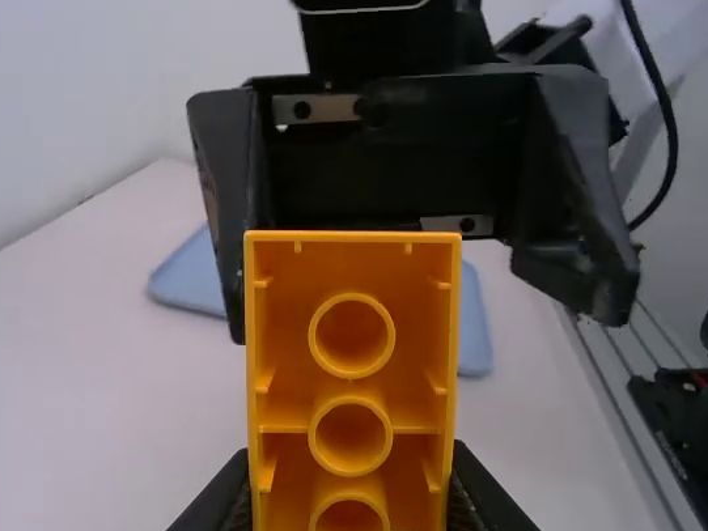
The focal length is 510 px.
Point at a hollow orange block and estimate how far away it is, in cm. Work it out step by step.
Position in the image: (352, 311)
Edges: (249, 413), (454, 413)
Size in pixels = 454 - 249 = 205 px
Actual size ≈ 3.2 cm
Depth = focal length * actual size / size in pixels = 510 * 3.2 / 205 = 8.0 cm
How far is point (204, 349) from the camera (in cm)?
48.1
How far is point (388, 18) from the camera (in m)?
0.150
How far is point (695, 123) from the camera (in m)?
0.827
